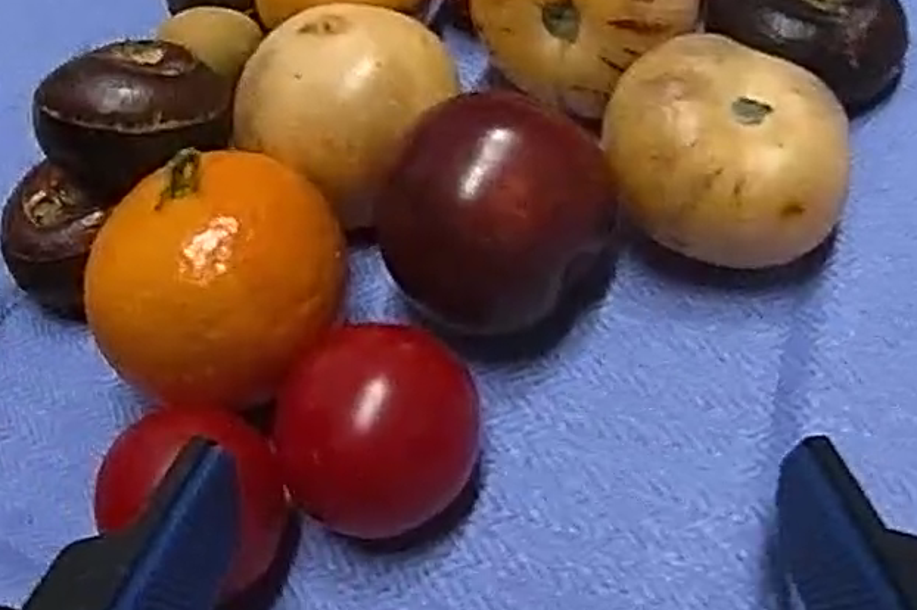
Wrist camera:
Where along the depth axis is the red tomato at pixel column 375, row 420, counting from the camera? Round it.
The z-distance from the camera to the red tomato at pixel column 375, row 420 is 13 centimetres.
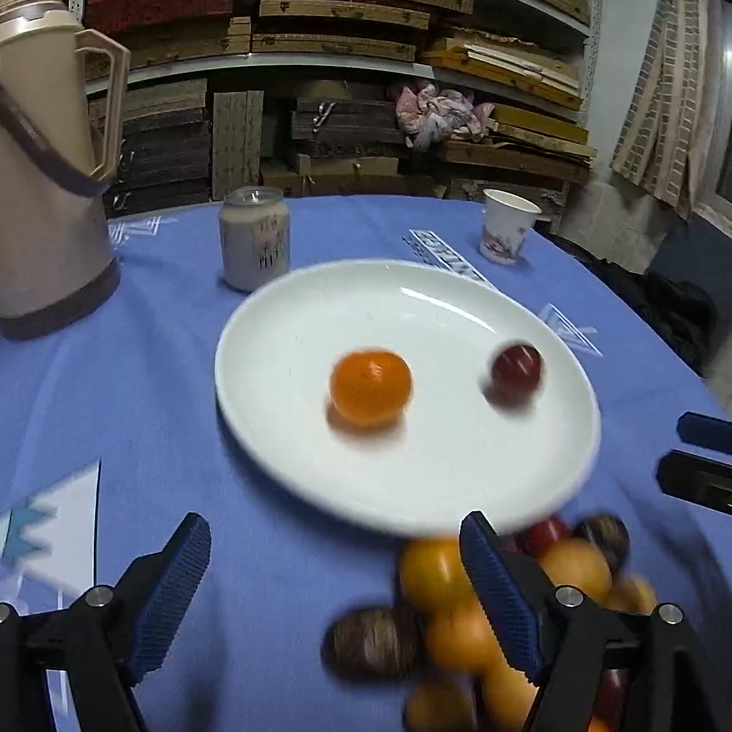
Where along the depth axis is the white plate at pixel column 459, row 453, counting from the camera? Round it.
The z-distance from the camera to the white plate at pixel column 459, row 453 is 23 centimetres.
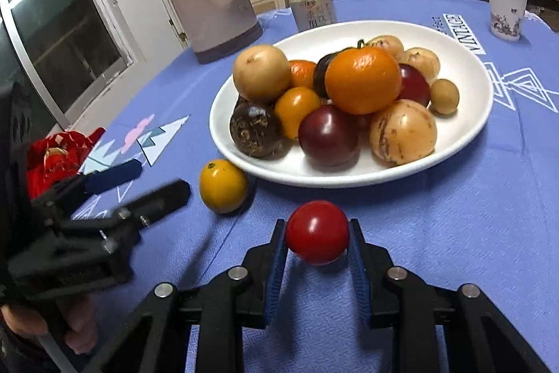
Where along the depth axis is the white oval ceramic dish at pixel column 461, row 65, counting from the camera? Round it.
The z-distance from the camera to the white oval ceramic dish at pixel column 461, row 65 is 19 centimetres.
